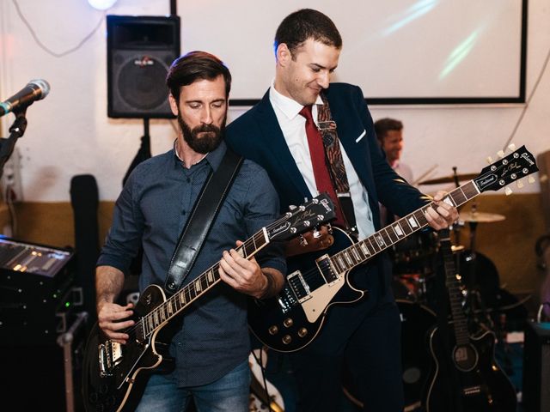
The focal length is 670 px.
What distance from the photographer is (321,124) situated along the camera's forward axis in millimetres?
2629

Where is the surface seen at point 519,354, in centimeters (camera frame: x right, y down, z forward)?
(173, 105, 471)

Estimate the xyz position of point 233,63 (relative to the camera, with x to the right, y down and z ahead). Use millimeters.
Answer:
(-307, -1055, 4910)

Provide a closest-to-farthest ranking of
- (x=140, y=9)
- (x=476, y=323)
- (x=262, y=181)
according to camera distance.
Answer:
1. (x=262, y=181)
2. (x=476, y=323)
3. (x=140, y=9)

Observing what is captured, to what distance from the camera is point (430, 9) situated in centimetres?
508

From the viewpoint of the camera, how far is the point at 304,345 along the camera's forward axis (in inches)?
97.7

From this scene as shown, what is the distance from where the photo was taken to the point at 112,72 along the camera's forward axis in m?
4.21

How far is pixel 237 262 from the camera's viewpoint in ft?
6.25

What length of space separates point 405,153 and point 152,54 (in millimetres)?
2155

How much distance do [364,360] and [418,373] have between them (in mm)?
1517

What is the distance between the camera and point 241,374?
7.16 feet

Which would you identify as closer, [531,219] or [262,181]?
[262,181]

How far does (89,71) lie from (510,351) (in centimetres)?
364

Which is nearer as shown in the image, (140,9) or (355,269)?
(355,269)

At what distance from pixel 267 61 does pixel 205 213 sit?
297 centimetres

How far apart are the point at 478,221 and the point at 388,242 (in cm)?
223

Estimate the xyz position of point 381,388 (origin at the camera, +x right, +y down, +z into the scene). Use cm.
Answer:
(40, 68, 248)

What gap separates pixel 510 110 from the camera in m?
5.30

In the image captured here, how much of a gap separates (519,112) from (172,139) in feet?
9.03

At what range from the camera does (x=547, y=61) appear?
208 inches

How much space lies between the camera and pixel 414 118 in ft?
17.1

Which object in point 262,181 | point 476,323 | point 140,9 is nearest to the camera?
point 262,181

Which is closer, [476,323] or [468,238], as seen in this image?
[476,323]
